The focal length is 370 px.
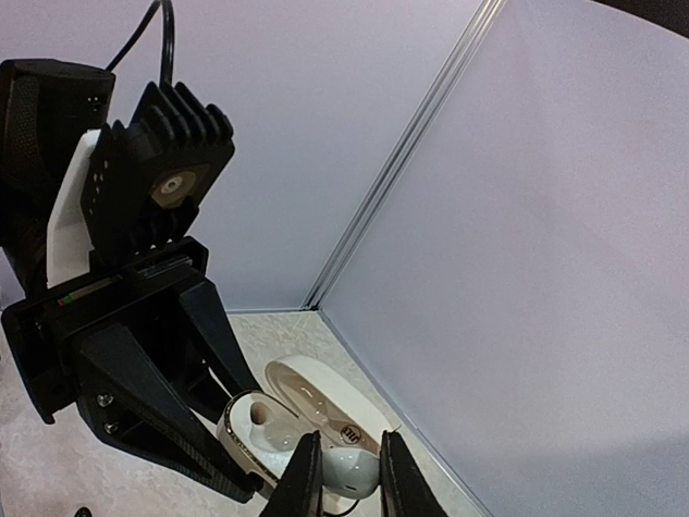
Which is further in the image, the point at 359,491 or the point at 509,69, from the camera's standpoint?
the point at 509,69

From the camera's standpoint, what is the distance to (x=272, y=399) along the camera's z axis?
0.375 feet

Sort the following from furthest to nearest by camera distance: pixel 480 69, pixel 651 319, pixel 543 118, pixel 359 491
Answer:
pixel 480 69 > pixel 543 118 > pixel 651 319 > pixel 359 491

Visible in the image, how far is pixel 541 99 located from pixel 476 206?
0.251 m

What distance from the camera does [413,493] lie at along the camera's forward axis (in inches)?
2.45

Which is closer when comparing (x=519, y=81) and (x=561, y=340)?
(x=561, y=340)

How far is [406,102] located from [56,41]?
0.657 meters

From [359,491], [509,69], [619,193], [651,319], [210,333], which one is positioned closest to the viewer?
[359,491]

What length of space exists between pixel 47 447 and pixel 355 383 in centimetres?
58.6

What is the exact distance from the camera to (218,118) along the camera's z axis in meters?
0.093

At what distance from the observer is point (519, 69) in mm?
622

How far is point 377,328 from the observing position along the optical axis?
0.830 meters

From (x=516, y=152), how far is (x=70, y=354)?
713 millimetres

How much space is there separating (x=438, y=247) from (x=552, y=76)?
1.377ft

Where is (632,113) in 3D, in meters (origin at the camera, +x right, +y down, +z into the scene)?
(0.495, -0.248, 0.469)

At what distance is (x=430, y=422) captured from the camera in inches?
28.07

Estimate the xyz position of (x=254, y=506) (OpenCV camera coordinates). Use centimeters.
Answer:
(-12.1, 33.2, 41.1)

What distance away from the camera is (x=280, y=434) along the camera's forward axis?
10.5cm

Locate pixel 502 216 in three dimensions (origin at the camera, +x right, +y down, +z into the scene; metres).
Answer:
(0.295, -0.079, 0.649)

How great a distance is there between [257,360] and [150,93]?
25.01 inches

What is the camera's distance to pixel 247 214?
0.685 metres

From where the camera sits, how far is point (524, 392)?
0.588m

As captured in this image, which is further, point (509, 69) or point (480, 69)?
point (480, 69)
